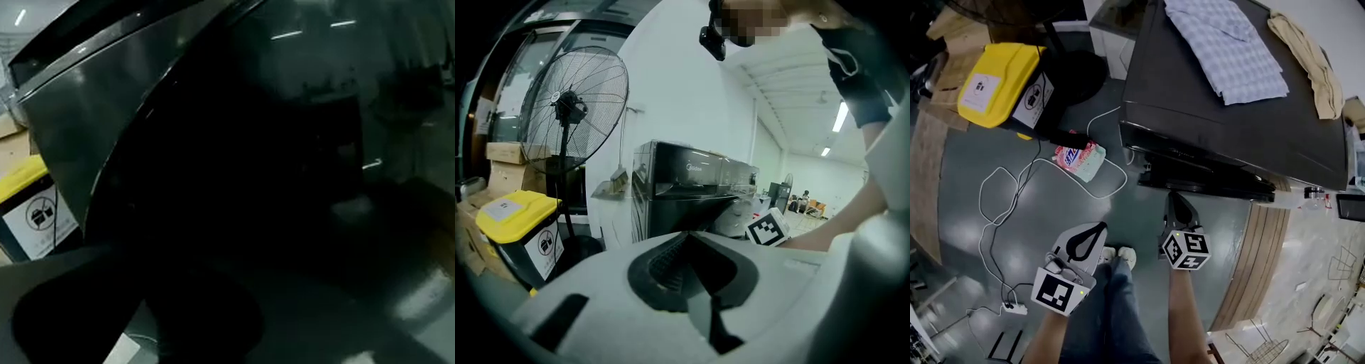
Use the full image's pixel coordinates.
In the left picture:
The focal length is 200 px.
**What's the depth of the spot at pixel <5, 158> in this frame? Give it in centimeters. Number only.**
75.0

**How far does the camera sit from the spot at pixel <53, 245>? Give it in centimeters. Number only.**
55.3

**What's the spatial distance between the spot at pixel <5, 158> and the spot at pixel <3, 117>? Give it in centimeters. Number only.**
30.6

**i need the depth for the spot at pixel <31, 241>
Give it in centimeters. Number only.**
46.9

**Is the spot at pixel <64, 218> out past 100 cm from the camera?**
no

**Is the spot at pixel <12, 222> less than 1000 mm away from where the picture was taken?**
yes

